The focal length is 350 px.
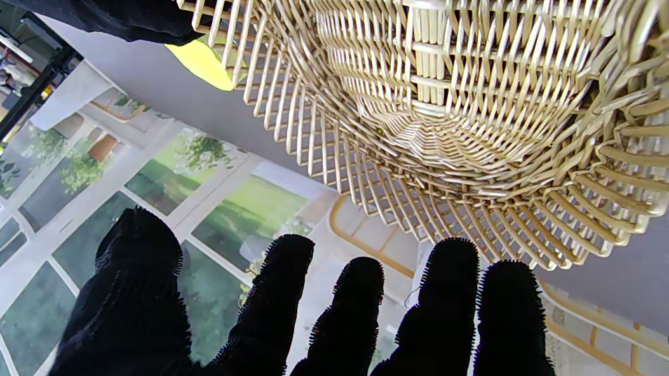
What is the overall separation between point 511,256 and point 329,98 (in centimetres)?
17.6

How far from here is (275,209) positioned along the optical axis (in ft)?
2.028

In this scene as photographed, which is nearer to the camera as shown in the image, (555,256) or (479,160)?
(555,256)

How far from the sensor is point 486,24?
169mm

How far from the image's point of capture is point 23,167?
0.837m

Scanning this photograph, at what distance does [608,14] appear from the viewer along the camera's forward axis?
140mm

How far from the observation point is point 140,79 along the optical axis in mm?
692

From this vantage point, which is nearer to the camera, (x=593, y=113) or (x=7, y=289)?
(x=593, y=113)

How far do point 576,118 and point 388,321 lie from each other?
37.4 cm

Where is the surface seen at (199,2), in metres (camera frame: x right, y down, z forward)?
(-0.072, -0.099, 0.181)

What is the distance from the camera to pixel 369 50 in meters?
0.224

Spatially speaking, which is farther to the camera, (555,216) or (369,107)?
(369,107)

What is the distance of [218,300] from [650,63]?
570mm

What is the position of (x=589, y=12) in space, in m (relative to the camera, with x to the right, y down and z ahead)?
(0.099, -0.068, 0.144)

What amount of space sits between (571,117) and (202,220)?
597 millimetres

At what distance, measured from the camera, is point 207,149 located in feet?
2.444

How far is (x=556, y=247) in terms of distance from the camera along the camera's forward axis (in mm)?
201

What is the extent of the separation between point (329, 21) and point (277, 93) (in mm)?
65

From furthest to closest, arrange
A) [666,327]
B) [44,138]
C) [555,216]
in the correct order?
[44,138], [666,327], [555,216]

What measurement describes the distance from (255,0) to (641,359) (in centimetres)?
55.9

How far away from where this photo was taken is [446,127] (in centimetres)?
25.1

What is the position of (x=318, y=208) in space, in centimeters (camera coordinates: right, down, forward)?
(-2.9, 3.5, 59.8)

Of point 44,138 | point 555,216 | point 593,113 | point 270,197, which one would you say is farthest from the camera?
point 44,138
